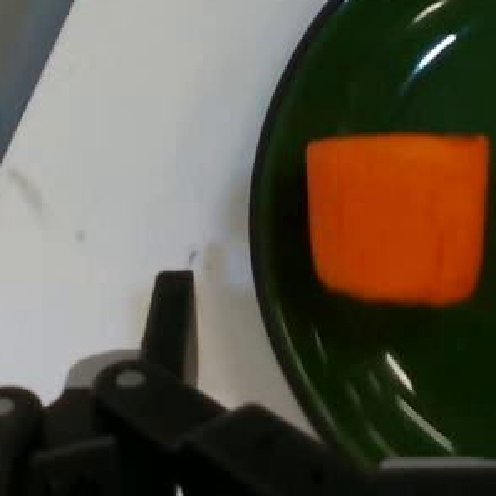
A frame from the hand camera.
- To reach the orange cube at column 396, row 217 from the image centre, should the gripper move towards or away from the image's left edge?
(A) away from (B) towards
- (A) away from
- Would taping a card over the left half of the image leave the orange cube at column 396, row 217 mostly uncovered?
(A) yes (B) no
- (A) yes
